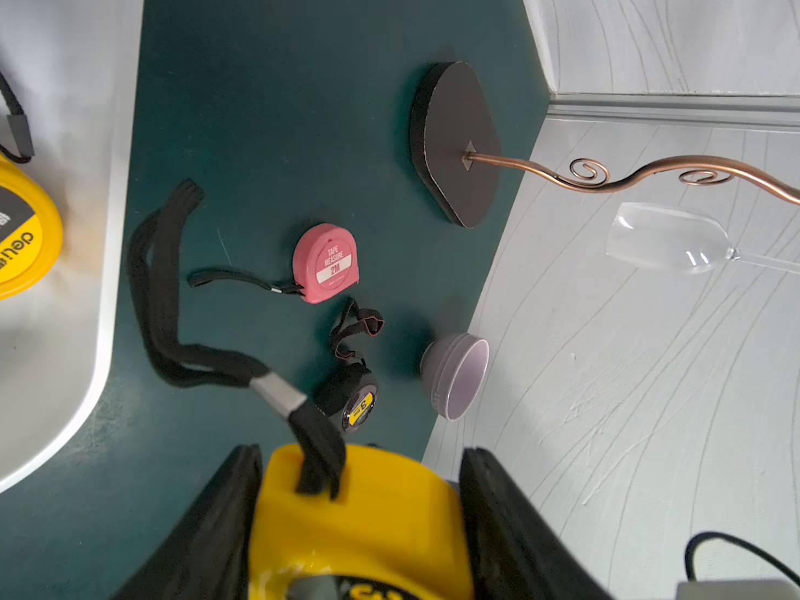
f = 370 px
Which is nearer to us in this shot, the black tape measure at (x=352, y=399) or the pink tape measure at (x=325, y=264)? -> the pink tape measure
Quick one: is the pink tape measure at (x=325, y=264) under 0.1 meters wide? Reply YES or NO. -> YES
